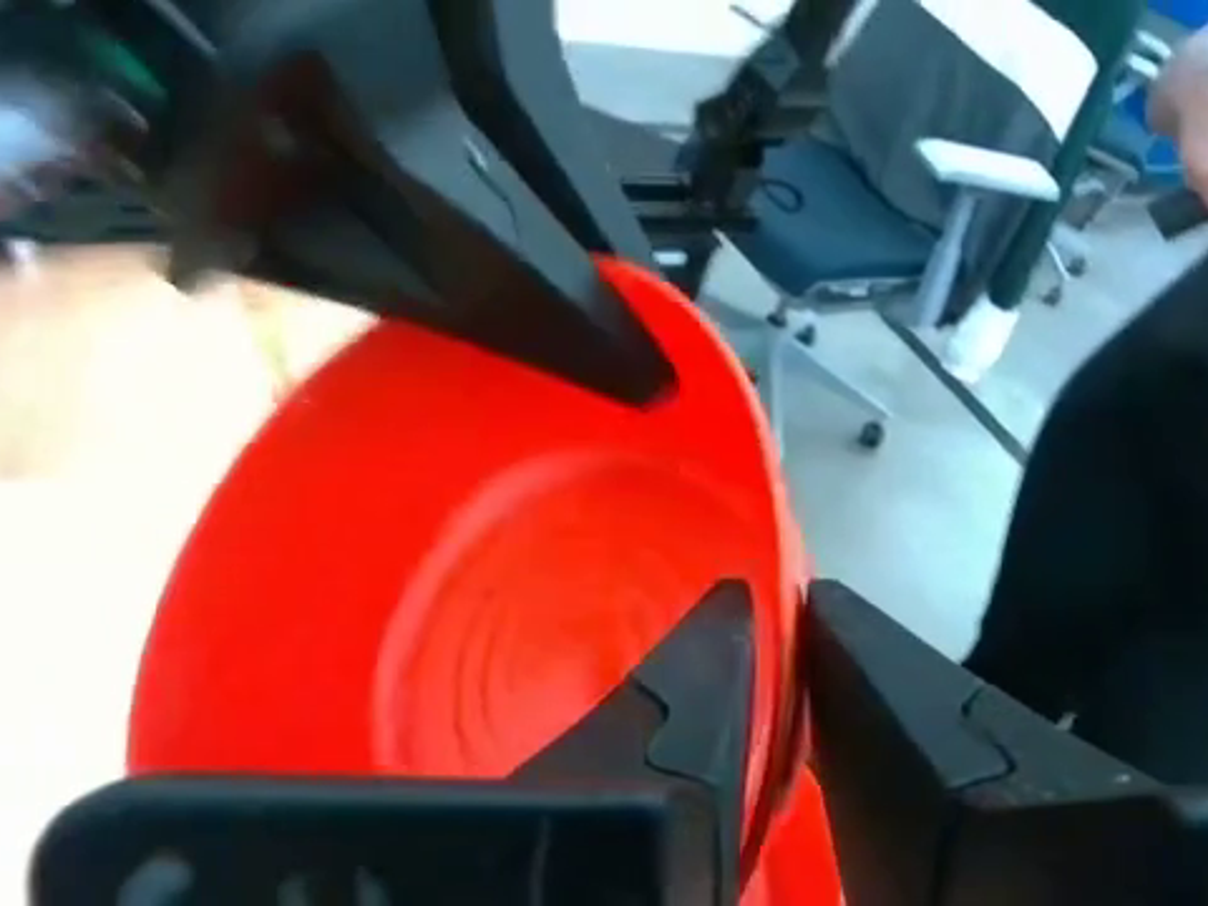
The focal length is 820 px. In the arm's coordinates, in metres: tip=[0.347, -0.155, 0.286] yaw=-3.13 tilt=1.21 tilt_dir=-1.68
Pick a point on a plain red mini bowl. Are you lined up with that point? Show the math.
Plain red mini bowl: at (469, 529)
Going straight down, the gripper lands at: (762, 604)
Gap right in the picture: about -0.042 m
Gap up in the picture: about 0.046 m
Picture right, in the arm's axes = (cos(yaw), sin(yaw)) = (cos(-3.13), sin(-3.13)) = (-1.000, -0.012)
Picture up, in the arm's axes = (-sin(yaw), cos(yaw)) = (0.012, -1.000)
Move = gap right * picture right + gap up * picture up = -0.042 * (-1.000, -0.012) + 0.046 * (0.012, -1.000) = (0.043, -0.045) m
Goal = tip + move = (0.347, -0.155) + (0.043, -0.045) = (0.390, -0.200) m
Distance to move = sqrt(0.043^2 + (-0.045)^2) = 0.062 m
Lined up (within 0.02 m)? 0.062 >= 0.02, so no
